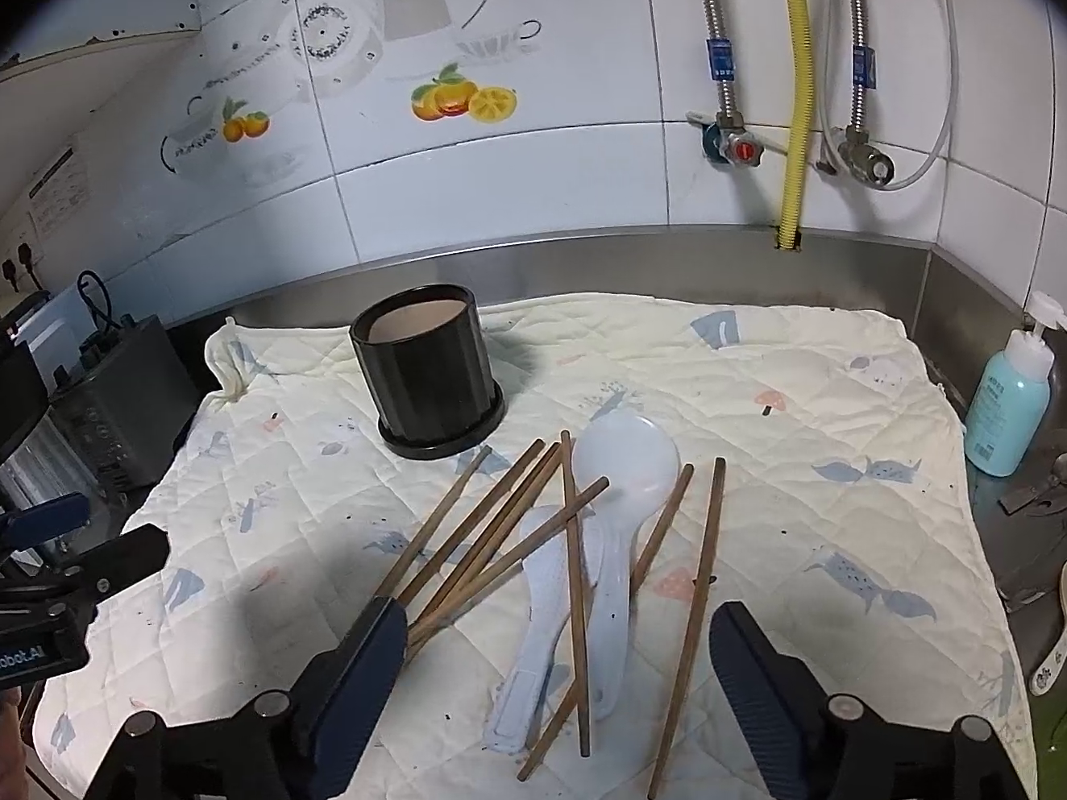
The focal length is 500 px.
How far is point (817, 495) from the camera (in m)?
0.312
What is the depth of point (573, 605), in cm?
26.9
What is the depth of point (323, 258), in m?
0.475
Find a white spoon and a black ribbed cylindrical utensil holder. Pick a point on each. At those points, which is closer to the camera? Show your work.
White spoon: at (626, 449), depth ≈ 37.1 cm
Black ribbed cylindrical utensil holder: at (421, 350), depth ≈ 33.4 cm
Depths: 33.4 < 37.1
Answer: black ribbed cylindrical utensil holder
